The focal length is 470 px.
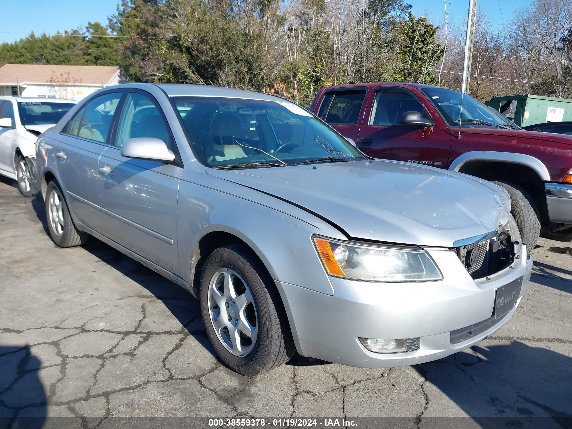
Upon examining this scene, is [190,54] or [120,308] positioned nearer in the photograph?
[120,308]

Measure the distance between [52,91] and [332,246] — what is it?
4395 centimetres

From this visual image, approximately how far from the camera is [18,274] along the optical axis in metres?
4.36

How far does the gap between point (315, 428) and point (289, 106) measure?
2.71 m

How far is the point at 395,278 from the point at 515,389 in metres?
1.19

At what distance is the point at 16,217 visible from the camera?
21.2 feet

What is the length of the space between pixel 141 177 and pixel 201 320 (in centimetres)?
116

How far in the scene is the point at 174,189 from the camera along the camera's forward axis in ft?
10.1

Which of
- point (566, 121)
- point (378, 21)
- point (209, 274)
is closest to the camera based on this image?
point (209, 274)

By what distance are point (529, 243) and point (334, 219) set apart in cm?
301

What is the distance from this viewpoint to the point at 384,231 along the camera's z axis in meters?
2.27

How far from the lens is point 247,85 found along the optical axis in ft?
58.6

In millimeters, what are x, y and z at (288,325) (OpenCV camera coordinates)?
(14, 594, 2496)

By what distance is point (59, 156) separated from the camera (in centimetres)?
459

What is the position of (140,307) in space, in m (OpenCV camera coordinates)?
(-1.16, 0.74, 3.73)

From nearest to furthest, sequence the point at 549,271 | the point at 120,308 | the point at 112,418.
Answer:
the point at 112,418, the point at 120,308, the point at 549,271

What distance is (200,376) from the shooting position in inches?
110

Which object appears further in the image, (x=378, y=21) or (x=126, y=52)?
(x=126, y=52)

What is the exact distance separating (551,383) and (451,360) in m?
0.57

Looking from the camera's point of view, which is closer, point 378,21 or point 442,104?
point 442,104

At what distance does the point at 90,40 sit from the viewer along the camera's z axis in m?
55.3

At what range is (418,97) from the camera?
18.2ft

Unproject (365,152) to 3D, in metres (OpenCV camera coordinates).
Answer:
(0.97, -0.76, 5.73)
